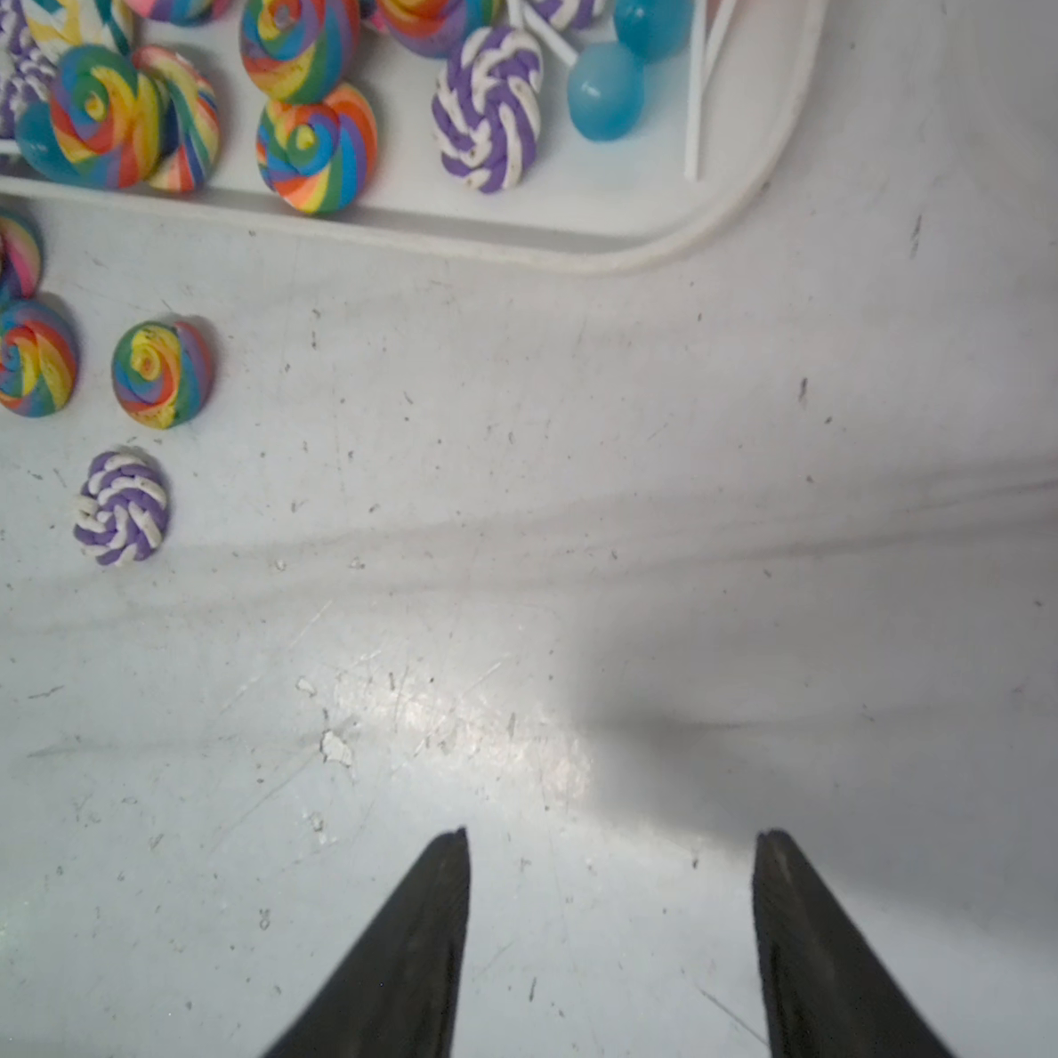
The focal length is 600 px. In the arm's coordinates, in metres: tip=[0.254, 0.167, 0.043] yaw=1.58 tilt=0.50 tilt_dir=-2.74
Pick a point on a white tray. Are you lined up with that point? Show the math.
White tray: at (607, 210)
Going straight down, the gripper lands at: (643, 781)
Error right in the image ≈ -0.007 m
Error up in the image ≈ 0.108 m
Image right, in the arm's axes = (cos(yaw), sin(yaw)) = (cos(1.58), sin(1.58)) = (-0.009, 1.000)
Image up, in the arm's axes = (-sin(yaw), cos(yaw)) = (-1.000, -0.009)
Move = error right × image right + error up × image up = -0.007 × (-0.009, 1.000) + 0.108 × (-1.000, -0.009) = (-0.108, -0.008) m
New position = tip + move = (0.254, 0.167) + (-0.108, -0.008) = (0.146, 0.159) m
Distance to move = √((-0.108)² + (-0.008)²) = 0.108 m
Lined up (within 0.02 m)? 0.108 ≥ 0.02, so no
